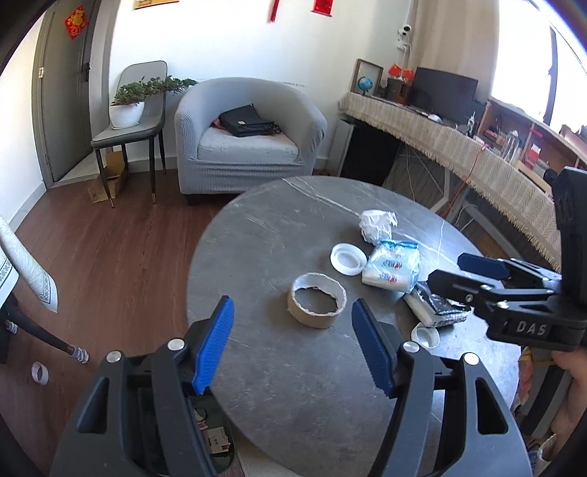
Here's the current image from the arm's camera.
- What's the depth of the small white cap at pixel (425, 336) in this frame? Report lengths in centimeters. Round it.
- 18 cm
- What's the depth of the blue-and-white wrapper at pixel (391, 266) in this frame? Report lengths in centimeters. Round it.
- 21 cm
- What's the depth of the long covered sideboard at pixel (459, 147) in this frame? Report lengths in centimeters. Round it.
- 70 cm
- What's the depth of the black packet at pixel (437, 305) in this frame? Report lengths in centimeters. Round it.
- 18 cm
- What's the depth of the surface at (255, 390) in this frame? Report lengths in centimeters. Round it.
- 13 cm
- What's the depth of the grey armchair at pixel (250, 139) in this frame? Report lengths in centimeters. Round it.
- 101 cm
